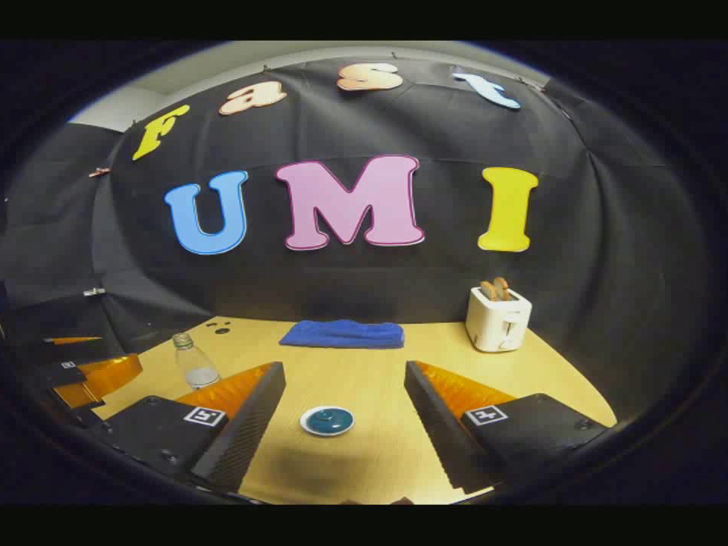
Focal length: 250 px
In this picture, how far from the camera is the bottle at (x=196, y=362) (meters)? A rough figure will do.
0.27

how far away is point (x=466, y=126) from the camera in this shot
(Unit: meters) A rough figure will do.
0.52

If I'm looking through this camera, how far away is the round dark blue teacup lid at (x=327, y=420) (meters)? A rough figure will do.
0.34

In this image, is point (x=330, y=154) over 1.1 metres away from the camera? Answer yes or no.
no

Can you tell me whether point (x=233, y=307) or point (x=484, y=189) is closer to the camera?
point (x=484, y=189)

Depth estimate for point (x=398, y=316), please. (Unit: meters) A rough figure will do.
0.72

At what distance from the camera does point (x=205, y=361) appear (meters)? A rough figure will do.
0.28

